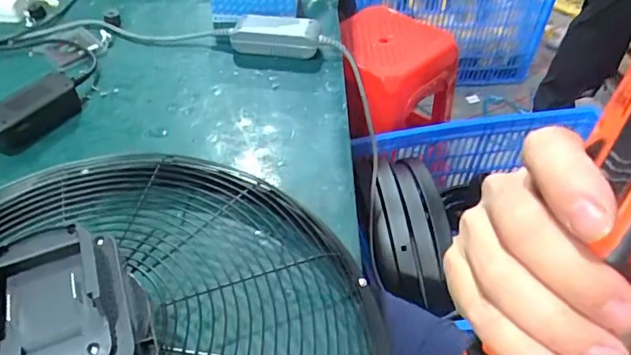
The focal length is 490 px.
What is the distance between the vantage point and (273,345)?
402mm

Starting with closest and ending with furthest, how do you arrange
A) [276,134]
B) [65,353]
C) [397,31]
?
[65,353], [276,134], [397,31]

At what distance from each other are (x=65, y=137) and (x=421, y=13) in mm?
1233

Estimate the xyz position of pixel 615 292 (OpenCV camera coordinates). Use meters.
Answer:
(0.103, 0.040, 0.175)

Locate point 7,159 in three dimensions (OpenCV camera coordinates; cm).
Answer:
(-36.3, -2.1, 55.2)

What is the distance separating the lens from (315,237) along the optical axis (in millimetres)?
478

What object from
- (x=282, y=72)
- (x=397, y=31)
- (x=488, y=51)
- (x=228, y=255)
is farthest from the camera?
(x=488, y=51)

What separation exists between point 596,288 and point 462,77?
161.8 centimetres

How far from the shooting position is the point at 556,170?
180 mm

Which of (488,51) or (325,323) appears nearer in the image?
(325,323)

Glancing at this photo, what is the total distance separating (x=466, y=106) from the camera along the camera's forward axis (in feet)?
5.68

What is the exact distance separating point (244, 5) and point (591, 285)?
2.131 feet

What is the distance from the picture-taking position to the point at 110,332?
11.29 inches

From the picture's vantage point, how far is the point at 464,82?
5.604 ft

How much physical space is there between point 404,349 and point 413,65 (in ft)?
2.26

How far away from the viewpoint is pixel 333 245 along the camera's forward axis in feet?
1.55

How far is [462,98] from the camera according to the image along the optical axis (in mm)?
1730

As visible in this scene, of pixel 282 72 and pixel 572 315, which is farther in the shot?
pixel 282 72

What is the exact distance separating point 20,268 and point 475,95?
5.350 ft

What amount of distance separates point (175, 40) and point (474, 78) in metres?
1.25

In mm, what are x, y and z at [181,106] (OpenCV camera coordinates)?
(-175, -92, 625)

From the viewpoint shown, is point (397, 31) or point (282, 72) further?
point (397, 31)

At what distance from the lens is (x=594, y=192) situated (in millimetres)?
171
